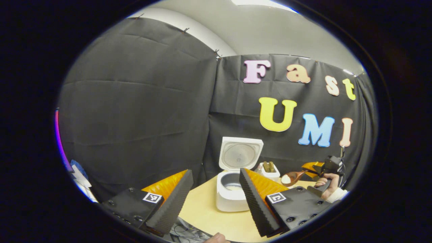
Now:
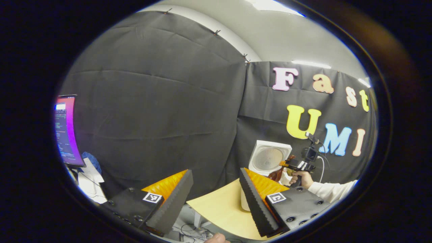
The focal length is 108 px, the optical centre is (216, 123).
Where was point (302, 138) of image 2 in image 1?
[278, 130]
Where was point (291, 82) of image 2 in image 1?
[262, 74]
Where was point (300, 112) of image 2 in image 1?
[274, 104]
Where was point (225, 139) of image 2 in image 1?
[198, 137]
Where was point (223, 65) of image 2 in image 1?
[190, 62]
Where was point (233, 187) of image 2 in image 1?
[207, 187]
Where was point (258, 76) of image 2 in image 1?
[228, 71]
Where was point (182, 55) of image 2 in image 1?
[145, 57]
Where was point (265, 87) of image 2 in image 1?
[236, 81]
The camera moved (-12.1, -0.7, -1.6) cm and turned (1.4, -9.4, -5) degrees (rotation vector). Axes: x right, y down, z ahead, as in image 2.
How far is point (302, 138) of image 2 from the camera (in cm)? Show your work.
Match in image 1: (278, 130)
Lens distortion: too large to triangulate
Depth ≈ 78.0 cm
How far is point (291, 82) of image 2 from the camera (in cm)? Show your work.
Match in image 1: (262, 74)
Lens distortion: too large to triangulate
Depth ≈ 89.6 cm
